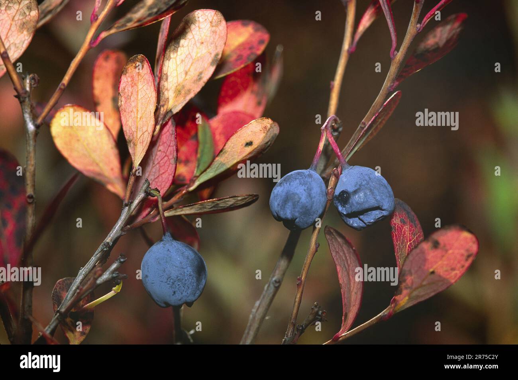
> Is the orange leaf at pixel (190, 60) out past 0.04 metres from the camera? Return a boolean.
true
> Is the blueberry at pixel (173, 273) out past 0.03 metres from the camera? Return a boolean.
true
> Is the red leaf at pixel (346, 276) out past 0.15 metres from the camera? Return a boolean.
false
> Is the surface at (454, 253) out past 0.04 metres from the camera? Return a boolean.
true
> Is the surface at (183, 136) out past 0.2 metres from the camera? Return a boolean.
false
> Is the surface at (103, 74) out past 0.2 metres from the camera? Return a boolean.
false
